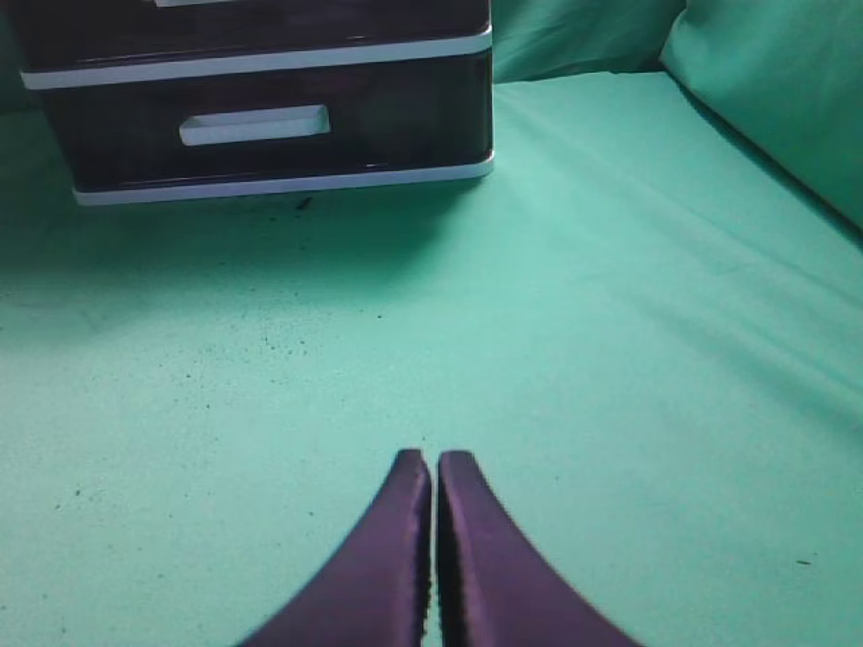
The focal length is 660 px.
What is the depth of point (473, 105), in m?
0.455
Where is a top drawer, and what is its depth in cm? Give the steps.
Location: (64, 34)
Edge pixels: (18, 36), (468, 36)
Size in pixels = 468 - 18 = 450 px
True size ~ 30.3 cm
Depth = focal length * true size / size in pixels = 660 * 30.3 / 450 = 44.4 cm
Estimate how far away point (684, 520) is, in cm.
26.9
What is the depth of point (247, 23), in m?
0.426
